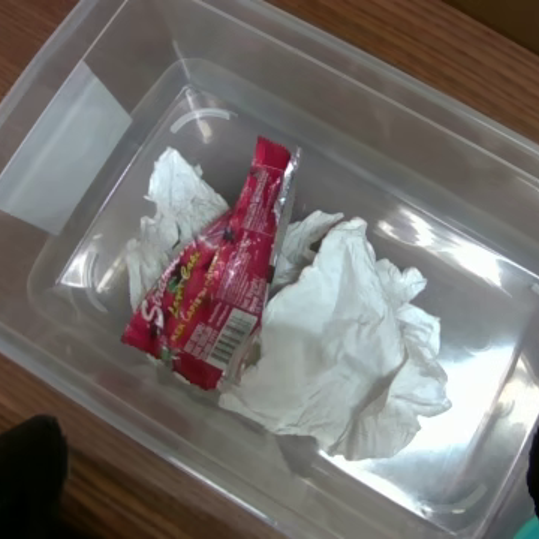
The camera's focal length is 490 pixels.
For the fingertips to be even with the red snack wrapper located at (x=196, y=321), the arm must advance 0.154 m.
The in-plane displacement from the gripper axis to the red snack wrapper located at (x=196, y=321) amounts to 0.055 m left and 0.069 m down.
